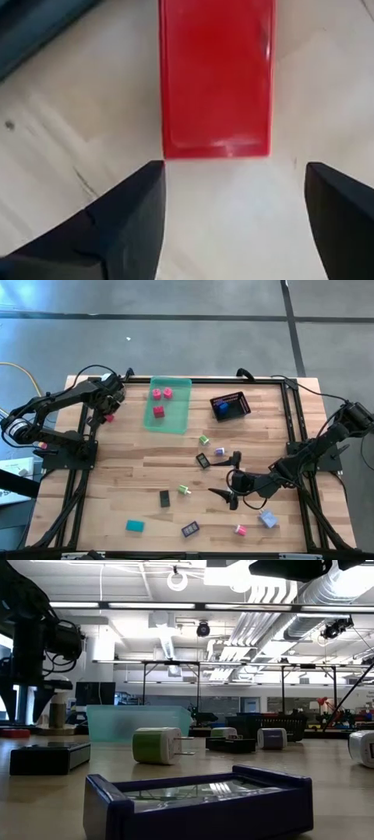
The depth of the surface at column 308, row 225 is 15.7 centimetres.
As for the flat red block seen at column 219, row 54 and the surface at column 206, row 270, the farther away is the surface at column 206, row 270.
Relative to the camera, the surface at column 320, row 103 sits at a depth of 14.2 centimetres.
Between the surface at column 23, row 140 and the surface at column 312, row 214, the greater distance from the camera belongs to the surface at column 23, row 140.
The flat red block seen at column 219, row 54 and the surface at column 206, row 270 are 9.0 centimetres apart.
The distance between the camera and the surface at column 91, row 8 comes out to 12.6 centimetres.
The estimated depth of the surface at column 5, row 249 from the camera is 15.1 centimetres.
